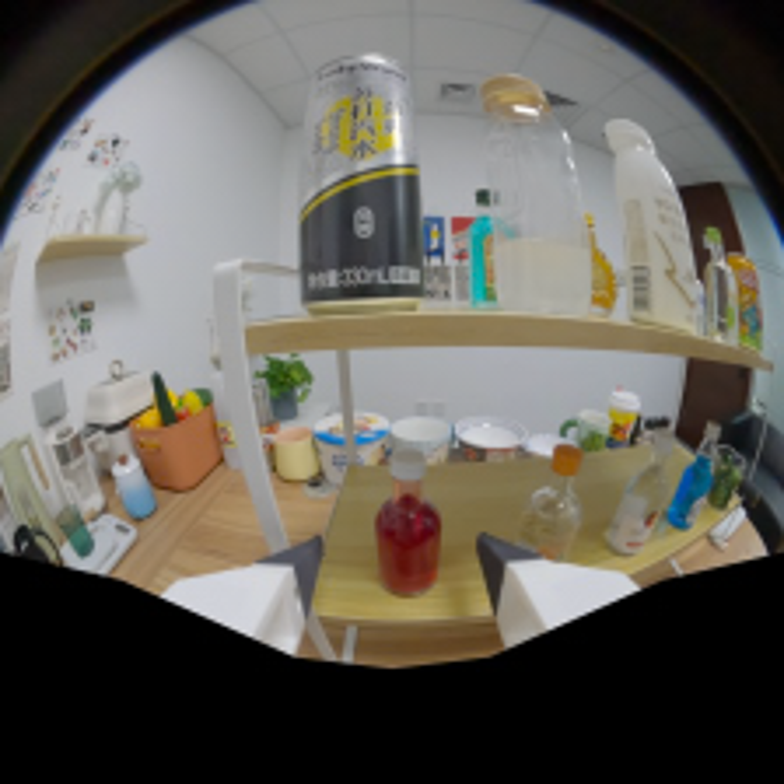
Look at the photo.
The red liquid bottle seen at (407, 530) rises 97 mm from the shelf.
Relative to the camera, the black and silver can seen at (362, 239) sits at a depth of 100 mm.
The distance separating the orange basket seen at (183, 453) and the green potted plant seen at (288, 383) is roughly 807 mm.
